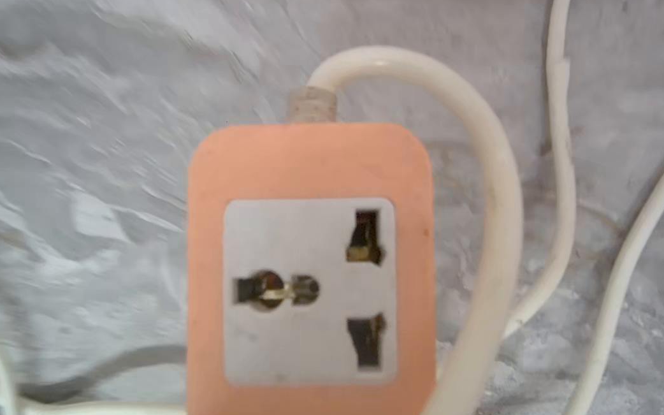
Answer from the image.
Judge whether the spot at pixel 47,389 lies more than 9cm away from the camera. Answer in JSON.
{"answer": true}
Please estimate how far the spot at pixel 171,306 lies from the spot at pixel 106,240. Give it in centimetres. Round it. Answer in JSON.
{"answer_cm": 5}
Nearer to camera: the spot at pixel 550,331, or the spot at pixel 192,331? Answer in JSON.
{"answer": "spot at pixel 192,331"}
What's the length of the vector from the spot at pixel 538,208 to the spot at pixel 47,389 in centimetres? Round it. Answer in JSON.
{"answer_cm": 26}
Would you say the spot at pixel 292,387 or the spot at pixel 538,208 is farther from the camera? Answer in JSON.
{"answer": "spot at pixel 538,208"}
